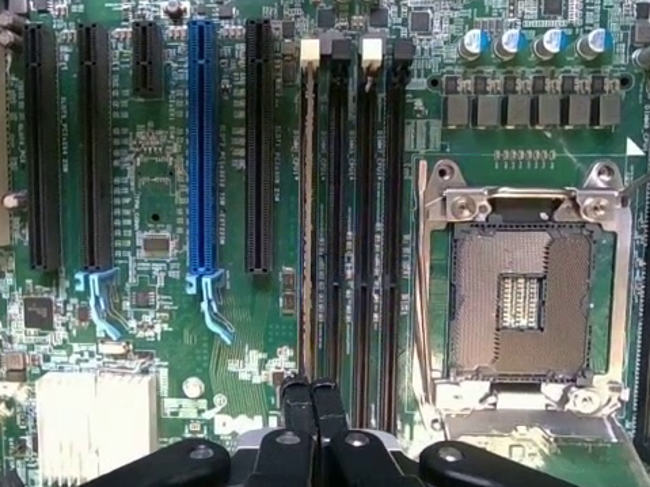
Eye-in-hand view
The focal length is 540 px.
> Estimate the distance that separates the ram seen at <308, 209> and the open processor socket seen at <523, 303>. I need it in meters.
Best guess: 0.086 m.
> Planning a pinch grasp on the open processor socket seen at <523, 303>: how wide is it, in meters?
0.076 m
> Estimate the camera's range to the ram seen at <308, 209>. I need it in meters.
About 0.195 m from the camera.
